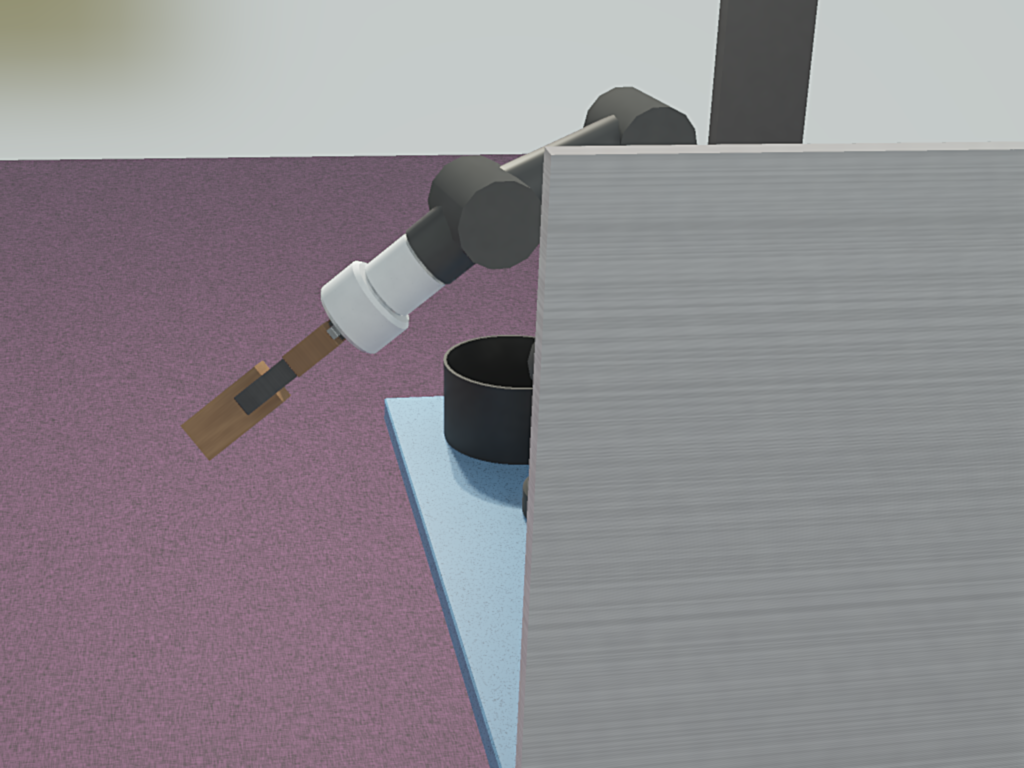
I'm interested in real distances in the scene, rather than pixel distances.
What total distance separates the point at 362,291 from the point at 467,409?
1.267ft

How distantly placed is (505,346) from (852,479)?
0.88 meters

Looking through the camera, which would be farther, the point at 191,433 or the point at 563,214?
the point at 191,433

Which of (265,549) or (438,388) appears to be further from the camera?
(438,388)

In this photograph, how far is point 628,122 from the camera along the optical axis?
5.117 feet

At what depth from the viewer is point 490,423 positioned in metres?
1.85

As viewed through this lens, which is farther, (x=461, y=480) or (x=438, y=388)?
(x=438, y=388)

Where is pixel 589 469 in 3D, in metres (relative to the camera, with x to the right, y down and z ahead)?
(0.052, 0.058, 1.104)

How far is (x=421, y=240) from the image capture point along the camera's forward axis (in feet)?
4.89

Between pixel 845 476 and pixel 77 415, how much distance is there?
10.252 ft

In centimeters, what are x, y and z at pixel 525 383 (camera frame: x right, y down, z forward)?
(1.7, -0.1, 200.0)

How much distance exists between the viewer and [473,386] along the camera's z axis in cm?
184.1

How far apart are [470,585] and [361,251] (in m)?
3.73

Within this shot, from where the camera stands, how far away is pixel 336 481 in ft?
12.17

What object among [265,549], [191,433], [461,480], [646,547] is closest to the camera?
[646,547]

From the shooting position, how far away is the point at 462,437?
6.161 ft

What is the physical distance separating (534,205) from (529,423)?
426 millimetres

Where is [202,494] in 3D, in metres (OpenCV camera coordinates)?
(-0.686, 0.245, 3.624)

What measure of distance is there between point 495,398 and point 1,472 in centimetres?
217.8

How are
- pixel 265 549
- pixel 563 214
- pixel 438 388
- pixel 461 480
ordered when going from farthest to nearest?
1. pixel 438 388
2. pixel 265 549
3. pixel 461 480
4. pixel 563 214

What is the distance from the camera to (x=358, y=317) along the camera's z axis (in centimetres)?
150.3

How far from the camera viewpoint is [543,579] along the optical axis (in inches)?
44.52

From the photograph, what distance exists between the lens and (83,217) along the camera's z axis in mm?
5483
